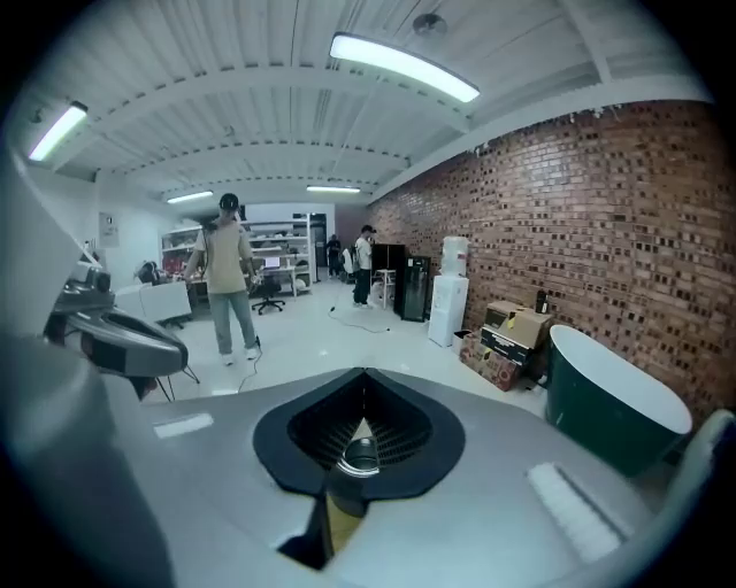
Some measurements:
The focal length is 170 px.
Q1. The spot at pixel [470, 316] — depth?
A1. The camera is 75.9 in from the spot at pixel [470, 316].

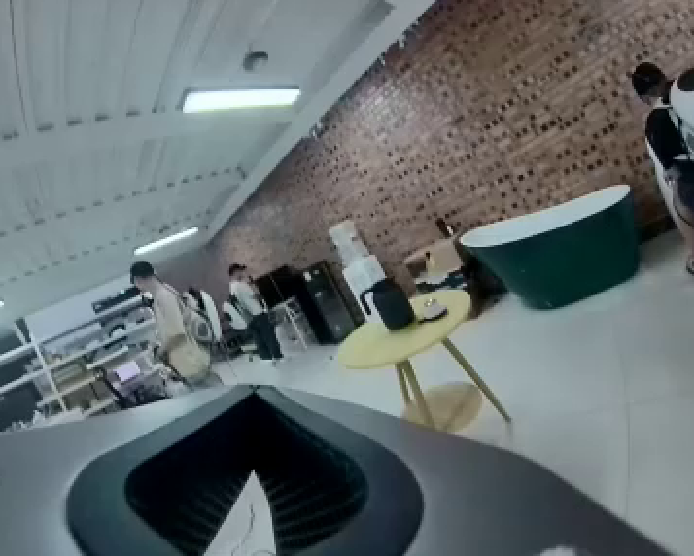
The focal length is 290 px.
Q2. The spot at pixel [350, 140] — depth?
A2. The camera is 114.2 in from the spot at pixel [350, 140].

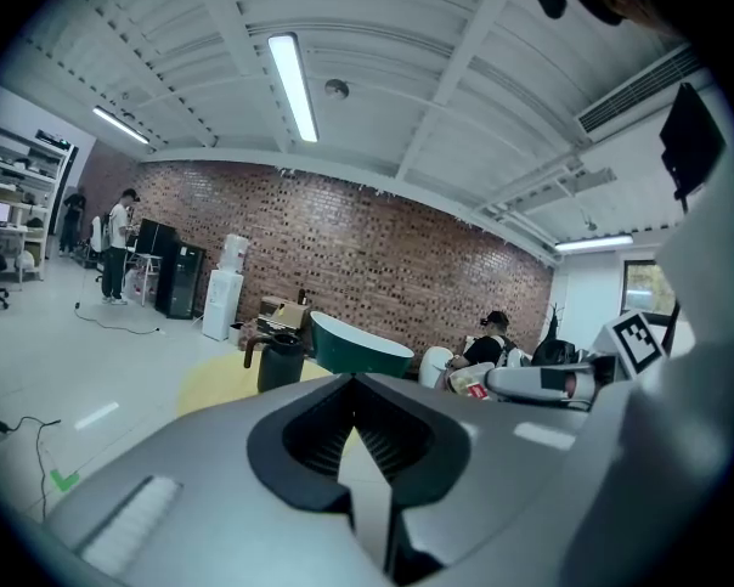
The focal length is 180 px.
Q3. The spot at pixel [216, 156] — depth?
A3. The camera is 75.0 in from the spot at pixel [216, 156].

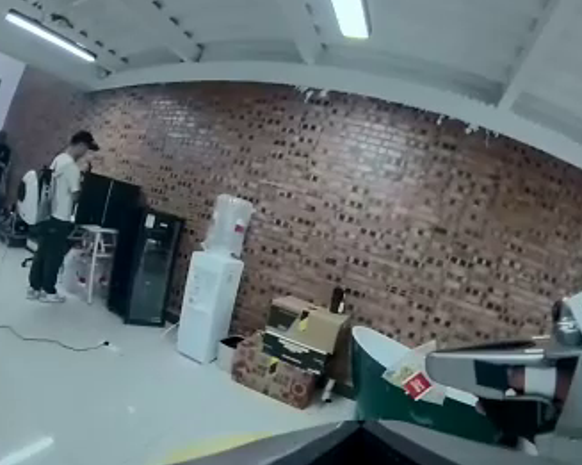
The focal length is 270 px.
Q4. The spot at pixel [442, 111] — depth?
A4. The camera is 72.6 in from the spot at pixel [442, 111].

